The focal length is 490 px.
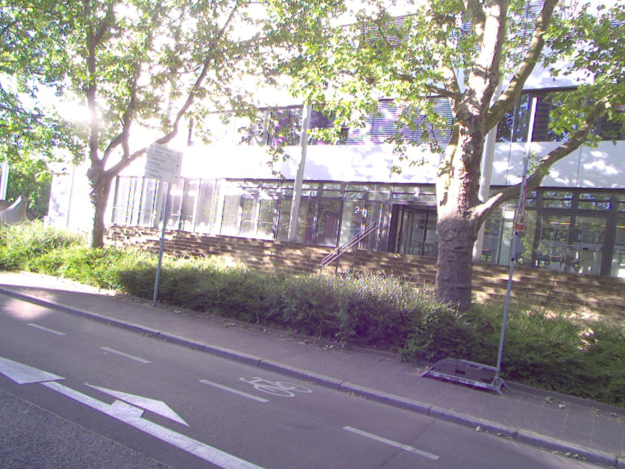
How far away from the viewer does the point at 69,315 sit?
31.6 feet

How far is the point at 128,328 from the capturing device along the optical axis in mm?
8856

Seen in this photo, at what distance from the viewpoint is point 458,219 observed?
8.67 m

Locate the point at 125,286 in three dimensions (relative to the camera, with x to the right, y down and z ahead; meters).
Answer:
(-4.69, 1.26, 12.22)

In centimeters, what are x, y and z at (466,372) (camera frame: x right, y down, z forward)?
(226, 195, 718)

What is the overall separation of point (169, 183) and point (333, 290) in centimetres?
456

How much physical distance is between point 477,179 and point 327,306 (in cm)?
346

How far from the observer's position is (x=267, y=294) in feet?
34.3

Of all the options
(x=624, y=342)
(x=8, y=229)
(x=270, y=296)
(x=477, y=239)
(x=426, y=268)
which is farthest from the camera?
(x=8, y=229)

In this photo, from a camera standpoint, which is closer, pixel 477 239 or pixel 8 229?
pixel 477 239

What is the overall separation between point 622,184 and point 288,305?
48.6 ft

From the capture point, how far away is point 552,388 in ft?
23.6

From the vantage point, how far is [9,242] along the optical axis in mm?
14776

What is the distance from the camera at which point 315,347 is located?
346 inches

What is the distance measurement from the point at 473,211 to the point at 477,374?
9.46 feet

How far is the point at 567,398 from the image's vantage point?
698 centimetres

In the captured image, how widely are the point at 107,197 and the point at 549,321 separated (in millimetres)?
11790

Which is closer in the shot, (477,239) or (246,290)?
(477,239)

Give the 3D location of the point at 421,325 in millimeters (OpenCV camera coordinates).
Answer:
(1817, 1472, 8208)

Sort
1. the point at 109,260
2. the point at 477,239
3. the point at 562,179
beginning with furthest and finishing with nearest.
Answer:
the point at 562,179 > the point at 109,260 > the point at 477,239

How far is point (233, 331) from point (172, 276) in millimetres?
3296

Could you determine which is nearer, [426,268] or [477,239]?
[477,239]

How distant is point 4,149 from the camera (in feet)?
83.3
